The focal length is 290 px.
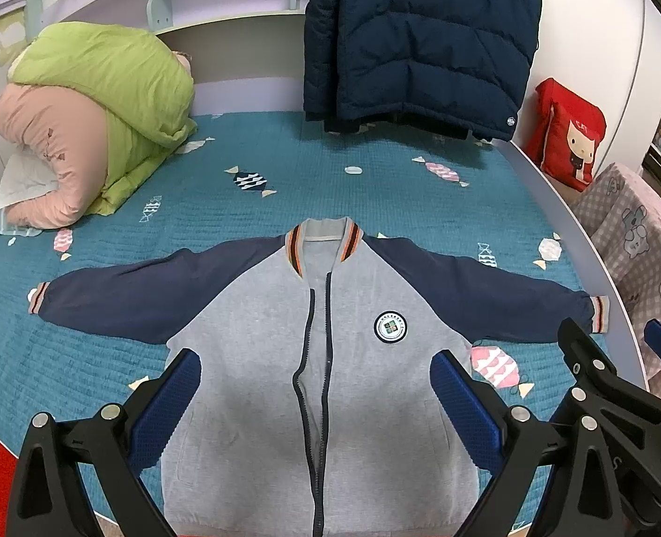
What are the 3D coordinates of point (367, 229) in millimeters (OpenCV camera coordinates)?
(73, -76, 562)

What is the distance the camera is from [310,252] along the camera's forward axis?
0.505m

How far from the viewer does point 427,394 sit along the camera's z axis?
35.5 cm

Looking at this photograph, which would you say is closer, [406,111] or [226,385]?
[226,385]

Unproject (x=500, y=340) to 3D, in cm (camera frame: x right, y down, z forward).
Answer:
(28.7, 11.9, 41.4)

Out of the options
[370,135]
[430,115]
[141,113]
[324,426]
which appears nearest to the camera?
[324,426]

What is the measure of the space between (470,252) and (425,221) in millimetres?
117

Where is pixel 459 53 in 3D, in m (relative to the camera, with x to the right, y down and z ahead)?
(0.312, -0.505, 0.489)

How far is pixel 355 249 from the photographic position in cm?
51.0

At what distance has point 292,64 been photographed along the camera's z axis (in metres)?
0.790

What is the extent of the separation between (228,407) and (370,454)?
19.4cm

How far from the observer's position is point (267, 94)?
874 mm

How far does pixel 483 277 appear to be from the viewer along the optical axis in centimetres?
48.5

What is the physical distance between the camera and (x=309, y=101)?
0.640 meters

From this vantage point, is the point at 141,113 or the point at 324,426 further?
the point at 141,113

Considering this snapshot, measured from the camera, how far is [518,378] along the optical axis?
1.213ft

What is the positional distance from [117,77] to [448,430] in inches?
37.14

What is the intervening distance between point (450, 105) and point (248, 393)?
74.8 centimetres

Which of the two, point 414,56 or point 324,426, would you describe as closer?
point 324,426

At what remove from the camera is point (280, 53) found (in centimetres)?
75.4

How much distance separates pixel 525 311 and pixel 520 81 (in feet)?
1.776

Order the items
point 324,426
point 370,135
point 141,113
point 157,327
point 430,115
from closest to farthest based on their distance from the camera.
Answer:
point 324,426
point 157,327
point 141,113
point 430,115
point 370,135

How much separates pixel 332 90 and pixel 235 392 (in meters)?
0.660
